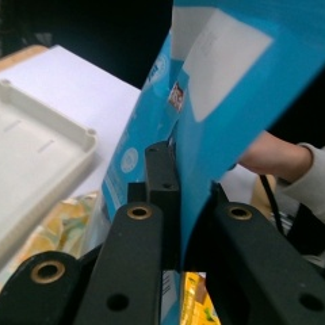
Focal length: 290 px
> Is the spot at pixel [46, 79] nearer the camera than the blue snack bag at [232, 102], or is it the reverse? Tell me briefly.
That's the blue snack bag at [232, 102].
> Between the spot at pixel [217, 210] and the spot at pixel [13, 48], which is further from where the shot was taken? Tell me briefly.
The spot at pixel [13, 48], by depth.
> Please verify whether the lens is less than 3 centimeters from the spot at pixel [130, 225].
No
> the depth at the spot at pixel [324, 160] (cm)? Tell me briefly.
Depth: 41.6 centimeters.
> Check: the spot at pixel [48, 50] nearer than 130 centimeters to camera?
Yes
